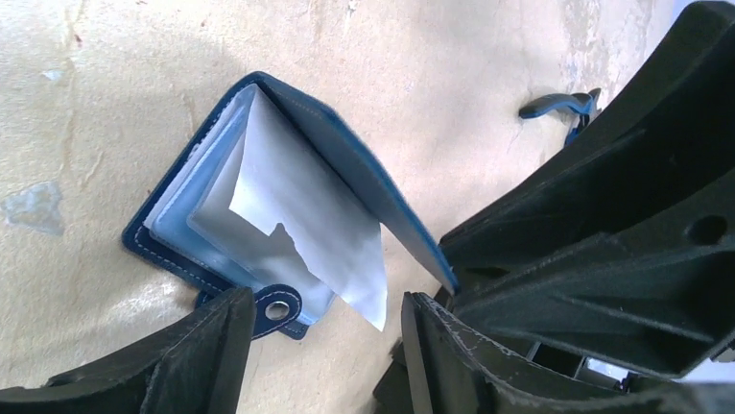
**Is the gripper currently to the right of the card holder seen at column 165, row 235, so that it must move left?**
yes

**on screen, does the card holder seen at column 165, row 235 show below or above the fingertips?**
above

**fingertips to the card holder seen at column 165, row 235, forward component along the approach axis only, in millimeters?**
around 20 millimeters

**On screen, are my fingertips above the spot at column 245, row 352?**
yes

